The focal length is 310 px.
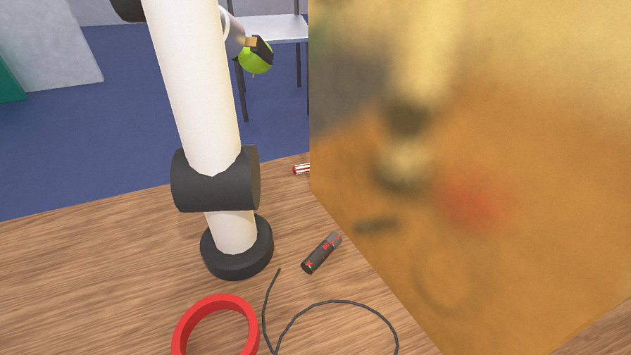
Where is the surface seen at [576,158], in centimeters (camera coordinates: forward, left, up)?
(17.1, -14.3, 1.0)

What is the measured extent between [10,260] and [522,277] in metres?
0.63

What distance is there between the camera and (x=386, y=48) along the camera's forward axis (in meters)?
0.27

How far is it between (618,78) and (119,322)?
501mm

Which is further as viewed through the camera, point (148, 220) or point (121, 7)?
point (148, 220)

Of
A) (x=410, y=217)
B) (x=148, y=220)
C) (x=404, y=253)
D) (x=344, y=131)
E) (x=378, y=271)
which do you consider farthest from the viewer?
(x=148, y=220)

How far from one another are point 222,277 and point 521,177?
36.0 cm

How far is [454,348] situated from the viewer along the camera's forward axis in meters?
0.33

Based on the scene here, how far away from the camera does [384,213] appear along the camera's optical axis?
1.186 ft

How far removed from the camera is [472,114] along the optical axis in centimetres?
21.8

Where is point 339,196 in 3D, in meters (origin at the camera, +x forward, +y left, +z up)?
(0.456, -0.034, -0.028)

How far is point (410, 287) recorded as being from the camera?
1.205 feet

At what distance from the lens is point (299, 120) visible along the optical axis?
185.2cm

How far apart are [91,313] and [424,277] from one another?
1.331ft

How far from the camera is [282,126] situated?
1.80m

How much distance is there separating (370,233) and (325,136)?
0.14 m

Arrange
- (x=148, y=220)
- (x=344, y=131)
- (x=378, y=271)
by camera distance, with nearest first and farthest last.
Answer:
(x=344, y=131) → (x=378, y=271) → (x=148, y=220)

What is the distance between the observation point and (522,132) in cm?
19.2

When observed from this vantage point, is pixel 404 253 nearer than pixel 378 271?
Yes

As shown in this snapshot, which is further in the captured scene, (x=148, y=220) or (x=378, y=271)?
(x=148, y=220)

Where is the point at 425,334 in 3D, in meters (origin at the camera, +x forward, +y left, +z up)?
(0.373, -0.132, -0.187)

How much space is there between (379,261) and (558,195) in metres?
0.26

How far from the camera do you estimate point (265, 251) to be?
1.377 ft
